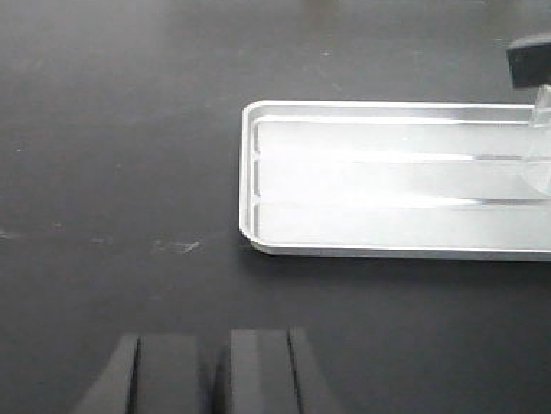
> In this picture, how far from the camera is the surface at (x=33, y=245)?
Maybe 349 millimeters.
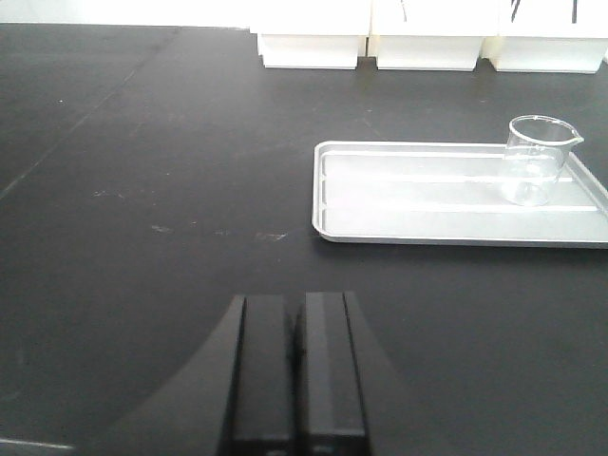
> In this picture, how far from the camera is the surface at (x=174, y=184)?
Maybe 418 millimeters.
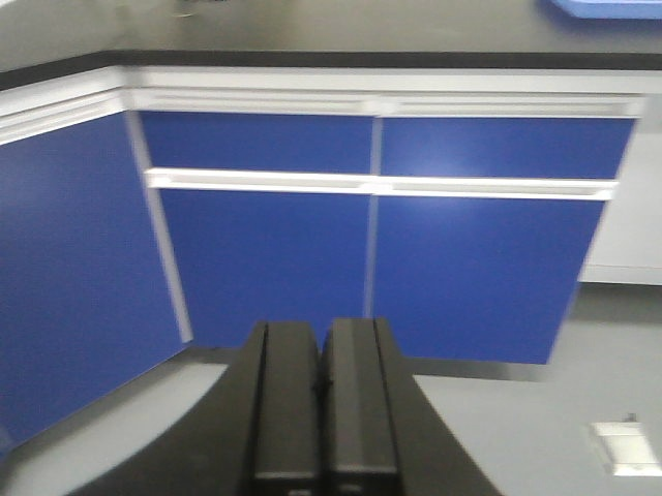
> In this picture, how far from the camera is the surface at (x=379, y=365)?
Maybe 100 millimeters.
